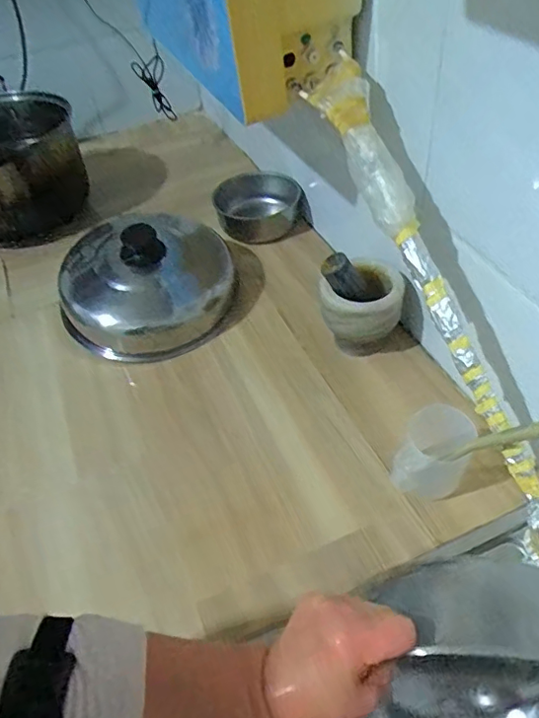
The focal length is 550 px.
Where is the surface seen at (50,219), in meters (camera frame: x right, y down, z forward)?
(-0.379, -0.242, 0.955)

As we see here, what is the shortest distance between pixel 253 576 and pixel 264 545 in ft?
0.11

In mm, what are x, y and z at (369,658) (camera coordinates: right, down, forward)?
(59, 175, 322)

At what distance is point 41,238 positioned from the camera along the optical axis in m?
0.97

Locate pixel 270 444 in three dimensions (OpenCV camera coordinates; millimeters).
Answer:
(2, 101, 655)

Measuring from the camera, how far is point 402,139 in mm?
602

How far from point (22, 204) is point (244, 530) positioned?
665mm

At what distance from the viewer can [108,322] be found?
0.76 meters

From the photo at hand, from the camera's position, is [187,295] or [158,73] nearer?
[187,295]

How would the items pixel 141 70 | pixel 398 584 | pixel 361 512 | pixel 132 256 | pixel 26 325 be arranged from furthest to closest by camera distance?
pixel 141 70 > pixel 26 325 > pixel 132 256 > pixel 361 512 > pixel 398 584

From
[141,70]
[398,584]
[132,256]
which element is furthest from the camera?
[141,70]

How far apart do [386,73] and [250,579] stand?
0.57 metres

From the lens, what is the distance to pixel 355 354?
0.77 m

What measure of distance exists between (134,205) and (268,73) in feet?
1.91

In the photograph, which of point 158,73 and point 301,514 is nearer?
point 301,514

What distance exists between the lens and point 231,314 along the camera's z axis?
0.80 meters

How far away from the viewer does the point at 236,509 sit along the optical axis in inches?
24.39

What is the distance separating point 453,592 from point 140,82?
1052mm

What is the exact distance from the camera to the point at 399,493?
0.58 m

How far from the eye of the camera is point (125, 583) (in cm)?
58.3

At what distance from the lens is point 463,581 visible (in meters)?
0.38

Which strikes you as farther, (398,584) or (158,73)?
(158,73)

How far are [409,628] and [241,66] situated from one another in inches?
19.55
